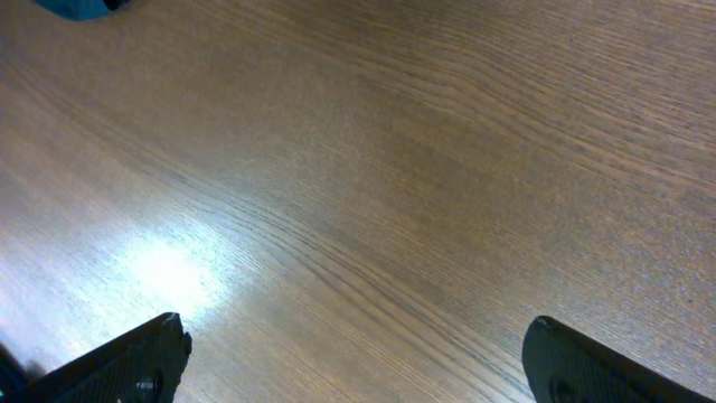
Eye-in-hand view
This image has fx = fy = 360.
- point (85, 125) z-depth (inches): 16
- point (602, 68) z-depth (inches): 9
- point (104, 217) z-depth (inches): 16
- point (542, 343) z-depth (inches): 3
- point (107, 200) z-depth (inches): 15
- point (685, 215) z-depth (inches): 8
